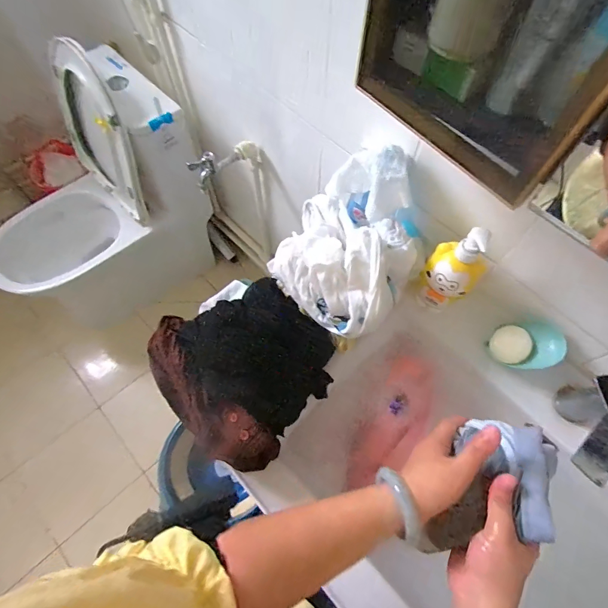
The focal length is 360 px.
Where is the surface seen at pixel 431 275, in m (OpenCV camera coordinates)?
(0.199, -0.044, 0.553)

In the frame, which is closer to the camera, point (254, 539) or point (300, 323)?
point (254, 539)

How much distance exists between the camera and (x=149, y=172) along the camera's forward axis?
1.046 metres

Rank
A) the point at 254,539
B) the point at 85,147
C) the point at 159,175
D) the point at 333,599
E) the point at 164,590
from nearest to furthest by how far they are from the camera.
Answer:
the point at 164,590
the point at 254,539
the point at 333,599
the point at 159,175
the point at 85,147

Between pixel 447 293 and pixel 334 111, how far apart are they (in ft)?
1.233

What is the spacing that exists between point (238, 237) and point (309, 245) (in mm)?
1010

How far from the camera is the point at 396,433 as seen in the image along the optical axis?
1.969ft

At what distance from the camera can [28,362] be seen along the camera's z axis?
1.203 metres

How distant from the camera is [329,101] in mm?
631

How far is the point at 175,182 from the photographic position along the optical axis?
1.096m

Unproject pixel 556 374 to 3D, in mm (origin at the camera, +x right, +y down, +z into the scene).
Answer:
(410, 114, 571)

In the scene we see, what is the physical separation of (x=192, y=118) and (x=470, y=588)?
4.021 ft

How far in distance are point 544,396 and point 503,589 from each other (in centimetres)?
36.0

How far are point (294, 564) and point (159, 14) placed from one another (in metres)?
1.109

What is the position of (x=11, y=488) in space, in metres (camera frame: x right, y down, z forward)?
(-0.947, 0.597, 1.202)

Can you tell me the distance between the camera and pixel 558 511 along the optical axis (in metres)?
0.557

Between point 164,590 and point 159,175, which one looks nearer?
point 164,590

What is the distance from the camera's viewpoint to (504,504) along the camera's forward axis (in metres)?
0.331

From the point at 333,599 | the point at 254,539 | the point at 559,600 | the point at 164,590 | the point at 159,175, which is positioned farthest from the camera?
the point at 159,175

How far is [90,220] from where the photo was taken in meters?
1.326

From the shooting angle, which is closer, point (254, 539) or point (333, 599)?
point (254, 539)

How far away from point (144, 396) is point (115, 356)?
193mm

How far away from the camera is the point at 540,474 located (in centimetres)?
34.1
